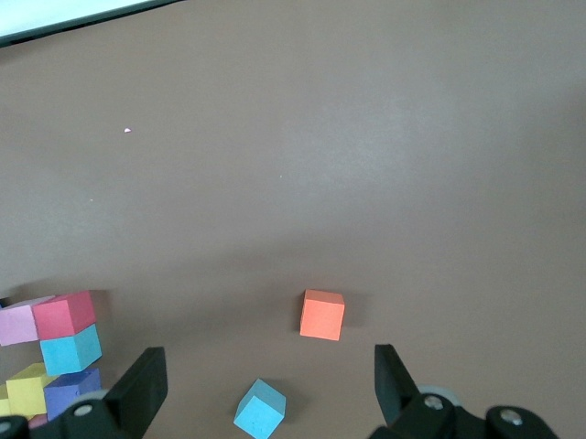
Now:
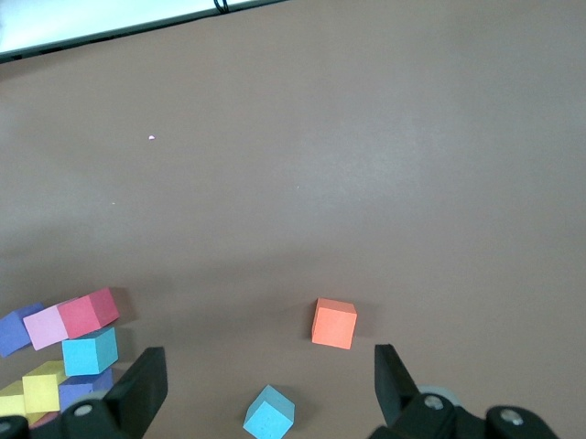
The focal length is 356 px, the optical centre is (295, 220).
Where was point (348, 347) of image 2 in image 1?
[337, 338]
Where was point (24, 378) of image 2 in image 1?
[8, 382]
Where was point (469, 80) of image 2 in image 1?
[454, 58]
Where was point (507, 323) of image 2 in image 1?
[499, 308]
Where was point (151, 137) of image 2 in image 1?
[127, 130]
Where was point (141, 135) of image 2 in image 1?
[117, 128]
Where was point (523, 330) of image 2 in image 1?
[515, 314]
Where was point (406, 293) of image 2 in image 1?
[395, 281]
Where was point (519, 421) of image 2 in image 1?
on the gripper
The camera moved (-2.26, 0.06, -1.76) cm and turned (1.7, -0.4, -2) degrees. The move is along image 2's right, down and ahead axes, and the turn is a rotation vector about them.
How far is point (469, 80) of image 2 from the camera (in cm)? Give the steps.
Same point in image 1: (454, 58)
Lens distortion: small
With the camera's turn undone = (454, 58) rotated by (-1.7, 0.4, 2) degrees = (460, 76)
Parallax in x = 460 - 469 = -9 px, too small to triangulate
Depth by eye: about 59.0 cm
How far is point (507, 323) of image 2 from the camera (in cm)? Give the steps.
Same point in image 1: (499, 308)
Lens distortion: small
With the camera's turn undone = (499, 308) rotated by (-1.7, 0.4, 2) degrees = (501, 327)
Parallax in x = 501 - 507 = -6 px, too small to triangulate
Depth by eye: about 60.6 cm
